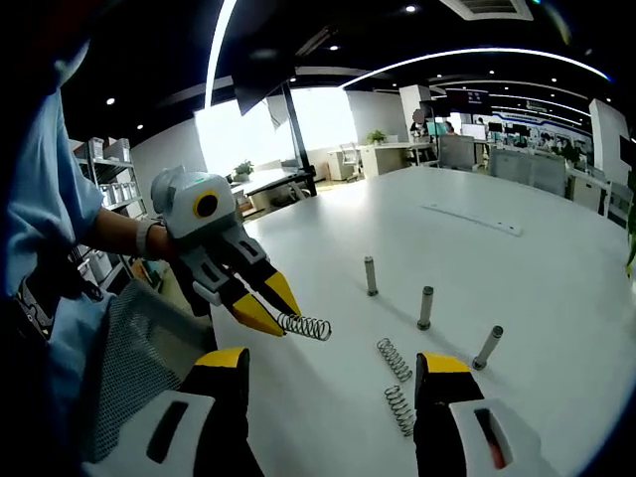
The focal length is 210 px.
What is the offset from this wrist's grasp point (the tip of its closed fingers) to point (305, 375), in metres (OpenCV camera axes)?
(-0.028, 0.072, 0.077)

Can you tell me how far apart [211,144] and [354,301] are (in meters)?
4.511

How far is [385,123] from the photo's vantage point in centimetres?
458.8

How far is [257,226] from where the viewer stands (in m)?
0.674

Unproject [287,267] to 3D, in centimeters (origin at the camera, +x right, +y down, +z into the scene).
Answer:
(-7.7, 2.9, 40.6)

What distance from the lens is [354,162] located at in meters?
4.100

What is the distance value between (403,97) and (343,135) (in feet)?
6.125

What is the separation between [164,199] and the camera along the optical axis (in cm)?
14.7

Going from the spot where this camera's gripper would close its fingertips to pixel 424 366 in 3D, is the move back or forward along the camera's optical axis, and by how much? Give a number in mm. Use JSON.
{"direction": "back", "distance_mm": 41}

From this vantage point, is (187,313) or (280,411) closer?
(280,411)

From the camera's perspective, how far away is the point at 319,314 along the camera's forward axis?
0.923 feet

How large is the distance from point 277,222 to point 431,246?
1.552ft

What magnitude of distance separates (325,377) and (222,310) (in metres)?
0.224

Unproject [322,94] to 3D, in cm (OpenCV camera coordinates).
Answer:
(-11.1, -362.1, 382.1)

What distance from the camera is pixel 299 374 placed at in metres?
0.204

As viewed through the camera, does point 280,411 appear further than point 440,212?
No

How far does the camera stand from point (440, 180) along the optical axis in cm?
76.0

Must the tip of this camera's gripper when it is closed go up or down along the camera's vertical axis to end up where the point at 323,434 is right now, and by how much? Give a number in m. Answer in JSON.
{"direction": "down", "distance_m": 0.103}

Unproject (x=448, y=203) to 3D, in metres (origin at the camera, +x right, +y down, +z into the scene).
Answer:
(0.354, -0.146, 0.529)

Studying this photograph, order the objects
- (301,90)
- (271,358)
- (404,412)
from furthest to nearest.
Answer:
1. (301,90)
2. (271,358)
3. (404,412)

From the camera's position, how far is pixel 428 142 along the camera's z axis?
325.1 centimetres

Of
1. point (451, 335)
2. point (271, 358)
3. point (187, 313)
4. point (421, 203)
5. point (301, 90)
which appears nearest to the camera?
point (451, 335)

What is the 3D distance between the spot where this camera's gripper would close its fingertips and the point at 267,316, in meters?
0.068

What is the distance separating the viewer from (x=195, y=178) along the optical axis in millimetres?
159

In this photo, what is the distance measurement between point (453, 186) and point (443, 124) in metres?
3.302

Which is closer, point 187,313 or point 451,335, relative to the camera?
point 451,335

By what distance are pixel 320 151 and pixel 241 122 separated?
188.1 centimetres
